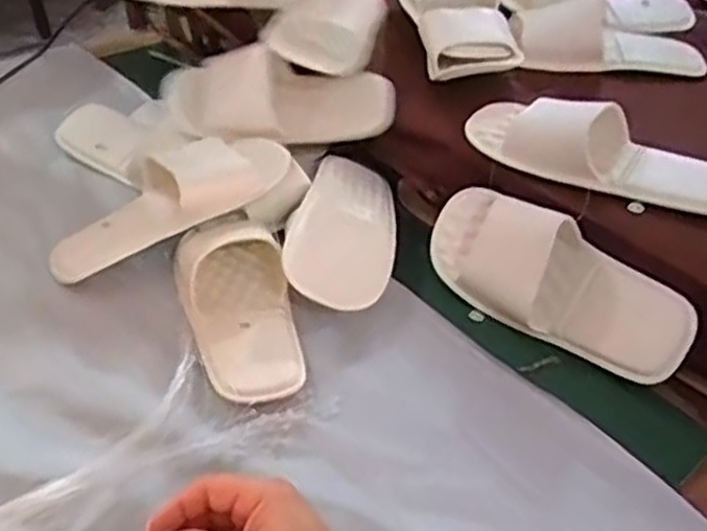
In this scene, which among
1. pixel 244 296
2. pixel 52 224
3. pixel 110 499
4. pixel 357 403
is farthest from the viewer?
pixel 52 224

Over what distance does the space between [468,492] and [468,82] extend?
437mm

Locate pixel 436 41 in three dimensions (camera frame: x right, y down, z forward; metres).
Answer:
(0.088, -0.238, 0.819)

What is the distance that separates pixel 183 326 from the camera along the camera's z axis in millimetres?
651

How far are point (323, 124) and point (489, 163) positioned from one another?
179 mm

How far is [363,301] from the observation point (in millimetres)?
661

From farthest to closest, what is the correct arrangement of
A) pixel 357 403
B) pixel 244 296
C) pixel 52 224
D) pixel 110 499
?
pixel 52 224, pixel 244 296, pixel 357 403, pixel 110 499

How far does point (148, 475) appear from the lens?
1.791 ft

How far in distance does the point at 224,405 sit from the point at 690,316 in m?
0.373

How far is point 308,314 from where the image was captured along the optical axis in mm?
674

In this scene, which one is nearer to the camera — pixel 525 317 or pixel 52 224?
pixel 525 317

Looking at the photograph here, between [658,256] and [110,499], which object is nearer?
[110,499]

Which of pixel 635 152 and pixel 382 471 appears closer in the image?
pixel 382 471

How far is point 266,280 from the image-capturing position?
0.694 metres

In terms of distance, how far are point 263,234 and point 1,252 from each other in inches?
9.91

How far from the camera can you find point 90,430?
1.888 feet

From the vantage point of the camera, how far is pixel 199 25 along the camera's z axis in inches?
40.46

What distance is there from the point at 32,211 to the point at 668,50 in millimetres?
733

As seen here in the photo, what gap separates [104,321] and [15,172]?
10.66 inches

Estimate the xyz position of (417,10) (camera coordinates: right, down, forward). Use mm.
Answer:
(72, -286, 865)

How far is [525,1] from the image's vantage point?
38.33 inches

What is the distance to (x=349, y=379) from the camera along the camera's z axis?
2.039 ft

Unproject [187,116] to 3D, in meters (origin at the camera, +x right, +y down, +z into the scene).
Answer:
(-0.173, -0.155, 0.801)
